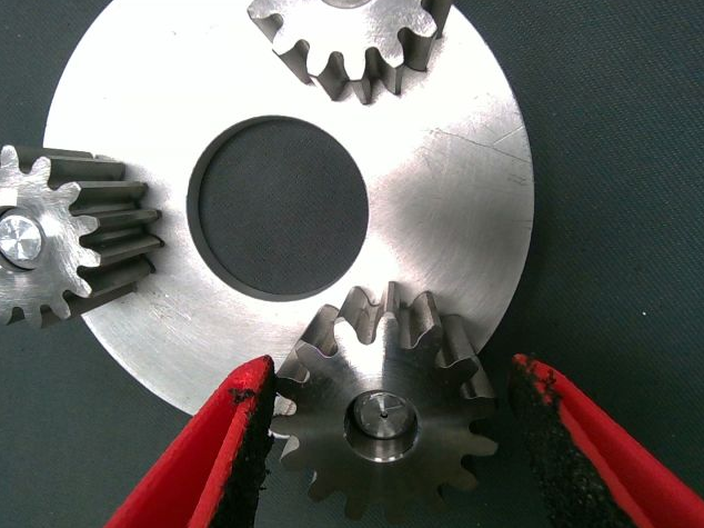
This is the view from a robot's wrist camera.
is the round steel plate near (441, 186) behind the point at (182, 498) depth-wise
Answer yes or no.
yes

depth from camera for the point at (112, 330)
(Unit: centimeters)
Depth: 12.7 centimeters.

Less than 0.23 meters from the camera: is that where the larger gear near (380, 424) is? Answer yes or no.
yes

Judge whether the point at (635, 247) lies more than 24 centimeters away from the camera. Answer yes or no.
no

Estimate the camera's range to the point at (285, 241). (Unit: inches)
4.9 inches, roughly.

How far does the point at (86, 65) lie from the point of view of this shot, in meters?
The depth is 0.113 meters.

